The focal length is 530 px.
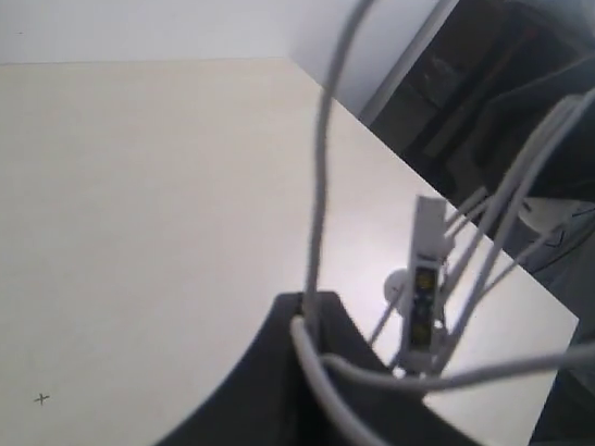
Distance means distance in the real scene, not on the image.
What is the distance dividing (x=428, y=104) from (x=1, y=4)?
3286mm

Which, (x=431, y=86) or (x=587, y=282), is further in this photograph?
(x=431, y=86)

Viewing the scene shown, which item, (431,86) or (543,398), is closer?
(543,398)

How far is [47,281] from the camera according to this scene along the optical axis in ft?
1.516

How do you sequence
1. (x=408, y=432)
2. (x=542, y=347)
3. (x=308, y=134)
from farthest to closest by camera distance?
1. (x=308, y=134)
2. (x=542, y=347)
3. (x=408, y=432)

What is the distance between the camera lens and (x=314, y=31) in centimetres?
103.1

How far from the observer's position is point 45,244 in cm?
48.7

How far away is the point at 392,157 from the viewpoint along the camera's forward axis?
0.960 m

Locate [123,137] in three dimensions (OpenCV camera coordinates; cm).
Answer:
(-20.8, -10.3, 64.0)

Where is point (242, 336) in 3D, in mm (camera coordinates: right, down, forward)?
(-53, 108, 521)

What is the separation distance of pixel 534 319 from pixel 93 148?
65.5cm

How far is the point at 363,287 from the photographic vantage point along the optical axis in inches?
26.08

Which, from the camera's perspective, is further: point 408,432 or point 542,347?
point 542,347

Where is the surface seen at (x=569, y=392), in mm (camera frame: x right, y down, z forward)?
(998, 618, 2025)

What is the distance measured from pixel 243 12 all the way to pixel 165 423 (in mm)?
647

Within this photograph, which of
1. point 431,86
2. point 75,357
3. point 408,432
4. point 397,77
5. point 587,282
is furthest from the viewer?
point 431,86

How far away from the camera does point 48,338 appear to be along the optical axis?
1.408 feet

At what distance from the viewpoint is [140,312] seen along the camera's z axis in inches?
19.12

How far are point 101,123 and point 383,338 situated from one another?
0.415 meters

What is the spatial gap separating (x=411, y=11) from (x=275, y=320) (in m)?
1.259

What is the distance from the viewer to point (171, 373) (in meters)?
0.460

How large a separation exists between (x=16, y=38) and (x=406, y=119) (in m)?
2.835

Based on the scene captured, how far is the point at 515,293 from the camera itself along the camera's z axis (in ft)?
2.736
